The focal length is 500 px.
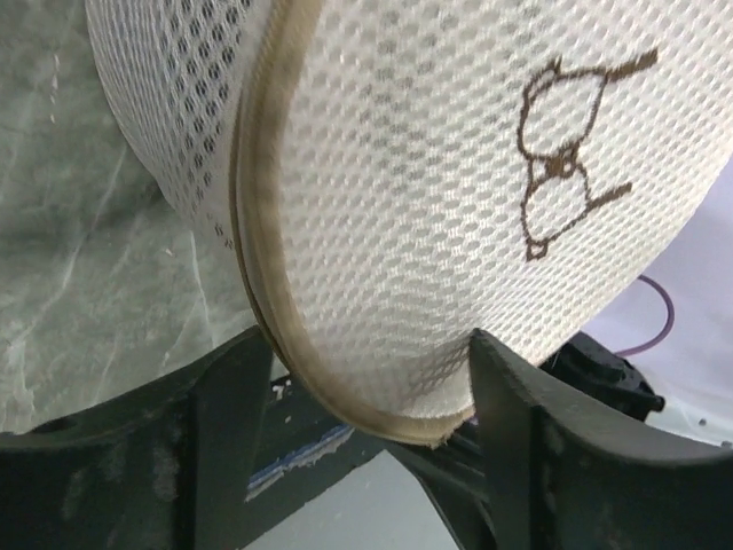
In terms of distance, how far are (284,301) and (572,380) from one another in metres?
0.329

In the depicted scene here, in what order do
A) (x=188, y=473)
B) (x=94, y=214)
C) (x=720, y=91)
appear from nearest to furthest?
(x=188, y=473) < (x=720, y=91) < (x=94, y=214)

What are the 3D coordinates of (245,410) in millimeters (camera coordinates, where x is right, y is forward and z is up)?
(-30, 124, -34)

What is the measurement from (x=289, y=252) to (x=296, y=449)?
24.8 cm

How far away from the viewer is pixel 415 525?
53.6cm

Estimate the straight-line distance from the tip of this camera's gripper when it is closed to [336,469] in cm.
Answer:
24.4

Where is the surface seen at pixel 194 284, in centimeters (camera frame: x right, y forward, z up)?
(-7.5, 21.9, -0.4)

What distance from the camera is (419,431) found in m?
0.142

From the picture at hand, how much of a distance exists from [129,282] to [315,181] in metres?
0.132

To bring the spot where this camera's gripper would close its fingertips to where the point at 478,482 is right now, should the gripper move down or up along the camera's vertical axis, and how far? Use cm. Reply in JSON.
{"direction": "down", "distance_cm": 4.7}

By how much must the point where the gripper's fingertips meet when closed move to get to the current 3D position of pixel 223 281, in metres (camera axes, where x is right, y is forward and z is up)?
(-0.066, 0.081, 0.016)

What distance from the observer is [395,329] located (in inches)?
4.90

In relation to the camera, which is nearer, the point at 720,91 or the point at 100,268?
the point at 720,91

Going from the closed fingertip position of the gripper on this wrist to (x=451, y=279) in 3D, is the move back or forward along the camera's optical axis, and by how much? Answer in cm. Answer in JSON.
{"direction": "back", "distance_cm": 2.4}

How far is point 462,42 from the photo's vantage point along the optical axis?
0.095m

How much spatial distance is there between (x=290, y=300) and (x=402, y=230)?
0.096 ft

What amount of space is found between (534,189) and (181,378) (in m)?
0.093

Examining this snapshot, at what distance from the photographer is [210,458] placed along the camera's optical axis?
0.100m

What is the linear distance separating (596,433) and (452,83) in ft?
0.228

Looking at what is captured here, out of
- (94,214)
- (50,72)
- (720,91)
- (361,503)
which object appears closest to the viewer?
(720,91)

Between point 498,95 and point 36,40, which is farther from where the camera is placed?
point 36,40

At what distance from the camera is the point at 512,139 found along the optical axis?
0.366ft

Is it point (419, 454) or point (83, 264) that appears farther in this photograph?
point (83, 264)

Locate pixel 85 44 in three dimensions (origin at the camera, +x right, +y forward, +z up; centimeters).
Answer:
(-8.7, 15.7, 7.2)

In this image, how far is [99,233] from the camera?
0.597 feet

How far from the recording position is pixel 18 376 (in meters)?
0.180

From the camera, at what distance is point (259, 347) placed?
5.35 inches
